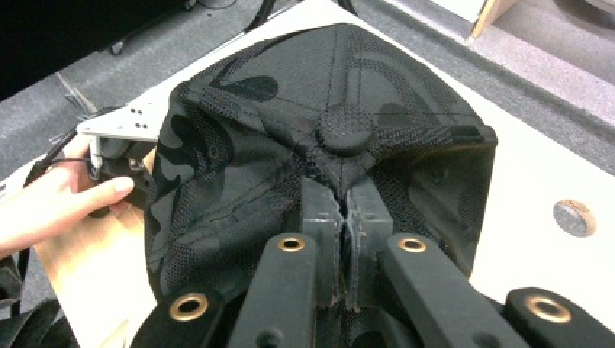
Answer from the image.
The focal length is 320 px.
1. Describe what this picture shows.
A black camouflage cap lies on a pale tabletop with the gripper's dark jaws closed at its middle, while a hand at the left holds a dark device with a pale plate on it.
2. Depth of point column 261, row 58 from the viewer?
Approx. 14.6 centimeters
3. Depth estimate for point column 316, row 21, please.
Approx. 57.1 centimeters
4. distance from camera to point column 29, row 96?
Approx. 135.3 centimeters
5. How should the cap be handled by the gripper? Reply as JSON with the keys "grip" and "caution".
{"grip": "pinch a fold of the fabric gently between the jaws", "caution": "lift slowly so the cloth does not slip or snag"}
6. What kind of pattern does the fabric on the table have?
It has a dark camouflage pattern, with some patches looking like mesh.
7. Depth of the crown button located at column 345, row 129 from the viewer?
Approx. 10.4 centimeters
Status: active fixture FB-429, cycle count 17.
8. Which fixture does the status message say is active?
The active fixture is FB-429.
